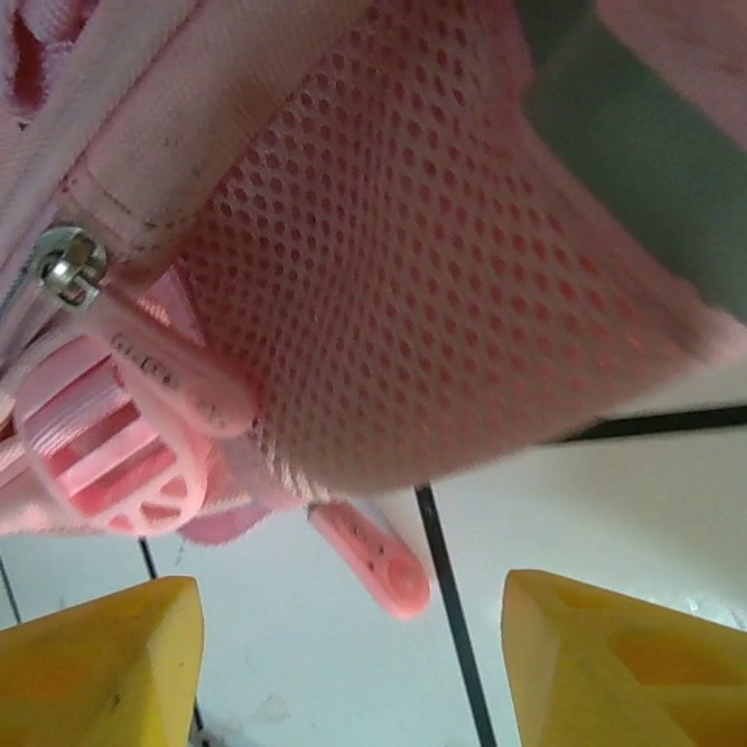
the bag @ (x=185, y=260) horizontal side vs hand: left
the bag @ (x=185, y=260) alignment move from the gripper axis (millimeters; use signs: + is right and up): [-25, 46]
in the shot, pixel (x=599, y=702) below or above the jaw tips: below
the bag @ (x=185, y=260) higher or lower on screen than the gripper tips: higher
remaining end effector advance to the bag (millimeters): 26
